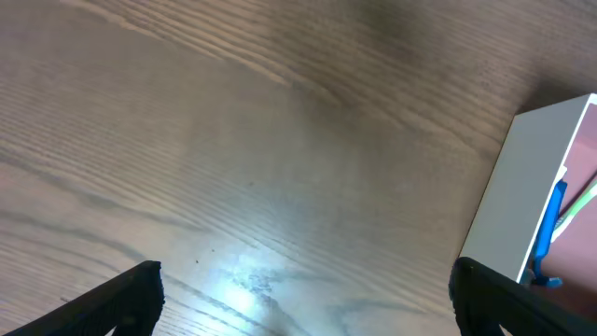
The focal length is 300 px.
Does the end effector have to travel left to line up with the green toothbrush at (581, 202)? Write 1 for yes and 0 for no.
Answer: 0
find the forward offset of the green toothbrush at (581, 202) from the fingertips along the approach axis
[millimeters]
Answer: Something like 207 millimeters.
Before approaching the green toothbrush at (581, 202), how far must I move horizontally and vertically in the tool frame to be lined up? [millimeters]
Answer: It's 307 millimeters right and 104 millimeters down in the gripper's frame.
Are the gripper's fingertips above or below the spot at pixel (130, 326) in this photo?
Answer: In the photo, the gripper's fingertips are above the spot at pixel (130, 326).
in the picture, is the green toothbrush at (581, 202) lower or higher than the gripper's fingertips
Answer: In the picture, the green toothbrush at (581, 202) appears higher than the gripper's fingertips.
